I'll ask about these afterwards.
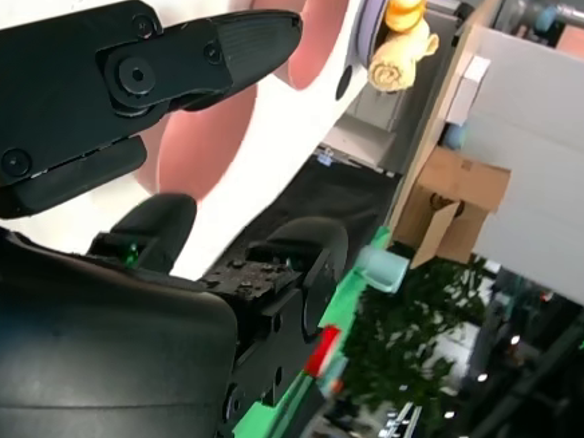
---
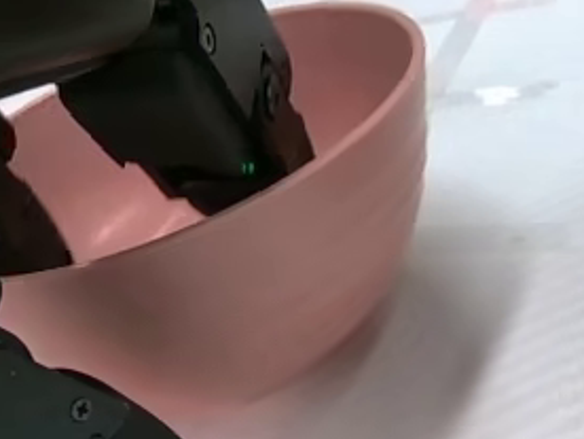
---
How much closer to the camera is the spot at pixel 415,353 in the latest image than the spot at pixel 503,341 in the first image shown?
490 centimeters
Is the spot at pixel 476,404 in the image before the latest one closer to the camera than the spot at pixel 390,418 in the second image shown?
No
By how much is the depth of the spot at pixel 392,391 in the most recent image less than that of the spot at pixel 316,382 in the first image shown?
105 centimeters
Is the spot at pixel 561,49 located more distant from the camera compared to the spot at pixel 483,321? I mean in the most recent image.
Yes
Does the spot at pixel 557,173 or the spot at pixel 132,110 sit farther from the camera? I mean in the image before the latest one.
The spot at pixel 557,173
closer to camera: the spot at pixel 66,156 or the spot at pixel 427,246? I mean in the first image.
The spot at pixel 66,156
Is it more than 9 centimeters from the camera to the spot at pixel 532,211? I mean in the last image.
Yes
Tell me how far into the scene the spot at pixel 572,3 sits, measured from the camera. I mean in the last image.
34 centimeters
